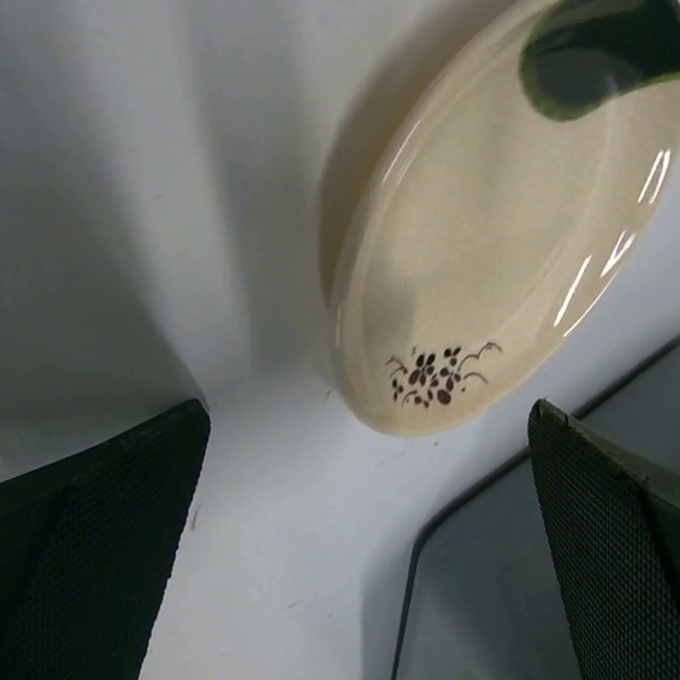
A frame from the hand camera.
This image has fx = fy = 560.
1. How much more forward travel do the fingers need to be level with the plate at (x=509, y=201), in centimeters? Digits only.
6.2
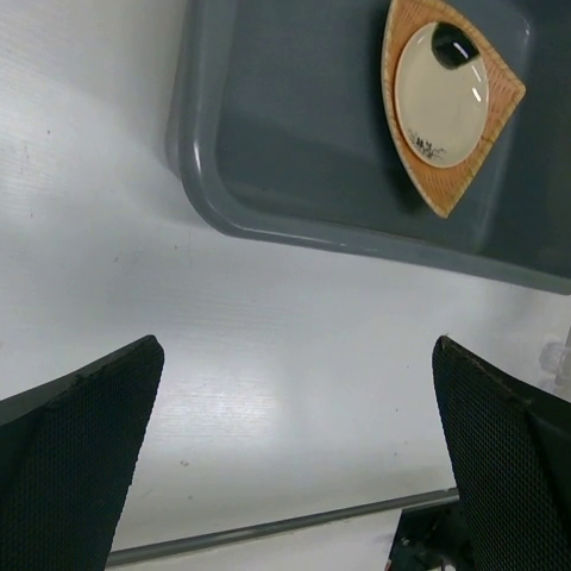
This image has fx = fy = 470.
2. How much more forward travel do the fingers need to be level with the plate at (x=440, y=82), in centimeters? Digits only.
41.0
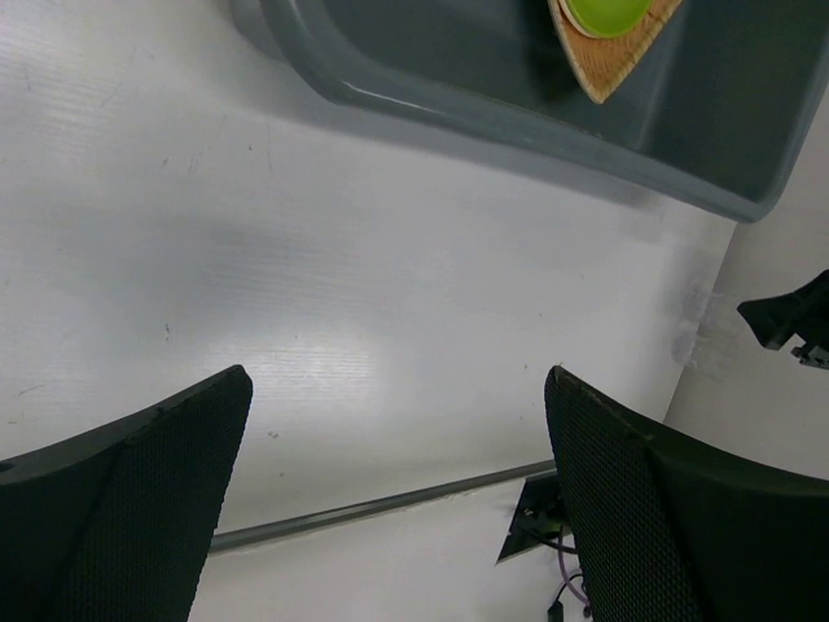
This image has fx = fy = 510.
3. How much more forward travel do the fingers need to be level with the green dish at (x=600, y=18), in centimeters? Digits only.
36.7
